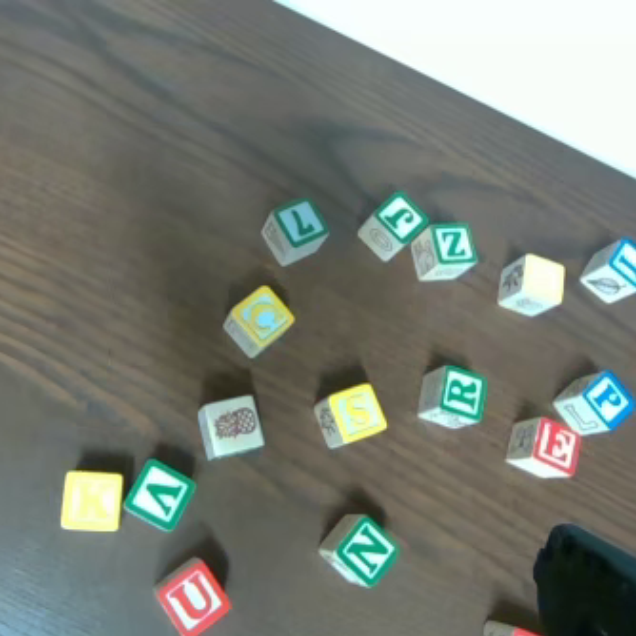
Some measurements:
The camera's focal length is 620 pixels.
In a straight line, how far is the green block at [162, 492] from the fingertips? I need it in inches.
roughly 9.9 in
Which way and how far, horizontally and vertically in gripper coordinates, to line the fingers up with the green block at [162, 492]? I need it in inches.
left by 1.5 in, down by 5.9 in
